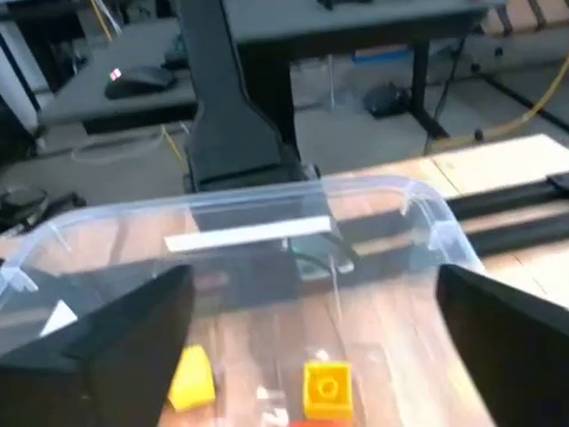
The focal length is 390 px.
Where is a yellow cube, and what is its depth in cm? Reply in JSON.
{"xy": [327, 383], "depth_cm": 27.3}
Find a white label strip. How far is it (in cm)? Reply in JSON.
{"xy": [317, 224], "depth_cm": 24.8}
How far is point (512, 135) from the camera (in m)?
2.06
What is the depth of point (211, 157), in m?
0.27
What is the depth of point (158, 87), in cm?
63.4
